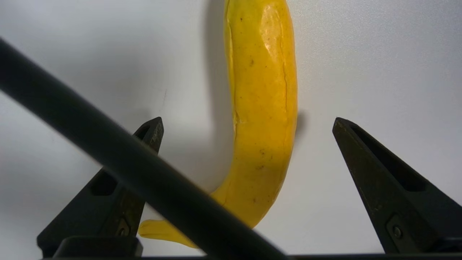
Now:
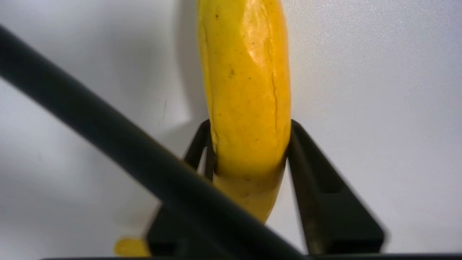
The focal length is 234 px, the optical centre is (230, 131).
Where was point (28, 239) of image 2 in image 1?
[32, 220]
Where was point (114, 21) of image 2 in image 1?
[127, 22]
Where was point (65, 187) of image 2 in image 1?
[72, 169]
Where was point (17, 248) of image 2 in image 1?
[21, 230]
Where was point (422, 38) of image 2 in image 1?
[376, 44]
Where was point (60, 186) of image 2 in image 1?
[67, 168]
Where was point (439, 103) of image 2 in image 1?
[394, 98]
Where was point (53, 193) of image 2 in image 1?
[60, 175]
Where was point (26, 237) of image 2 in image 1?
[31, 218]
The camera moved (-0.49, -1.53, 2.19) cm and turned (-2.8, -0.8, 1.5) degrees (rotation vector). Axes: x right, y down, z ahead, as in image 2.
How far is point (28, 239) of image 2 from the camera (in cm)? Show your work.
In image 1: (32, 220)
Lens distortion: small
Without the rotation = (32, 220) rotated by (2.8, 0.8, -1.5) degrees = (43, 211)
Shift in y = 211 − 239 = -28 px
Pixels from centre = 211 − 131 = 80 px
Depth = (focal length × move down − pixels from centre × move ahead) / shift = (234 × (-1.53) − 80 × 2.19) / (-28) = (-358.02 − 175.2) / (-28) = -533.22 / (-28) = 19.0 cm
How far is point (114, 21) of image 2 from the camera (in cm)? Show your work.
In image 1: (127, 22)
Lens distortion: small
Without the rotation = (127, 22) rotated by (2.8, 0.8, -1.5) degrees = (125, 11)
Shift in x = 125 − 114 = 11 px
Pixels from centre = 125 − 230 = -105 px
Depth = (focal length × move right − pixels from centre × move ahead) / shift = (234 × (-0.49) − (-105) × 2.19) / 11 = (-114.66 − (-229.95)) / 11 = 115.29 / 11 = 10.5 cm
